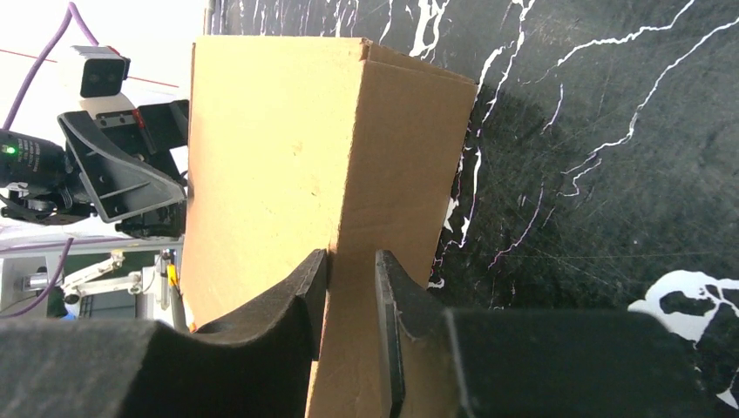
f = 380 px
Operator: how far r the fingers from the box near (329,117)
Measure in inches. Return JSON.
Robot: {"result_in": 2.1}
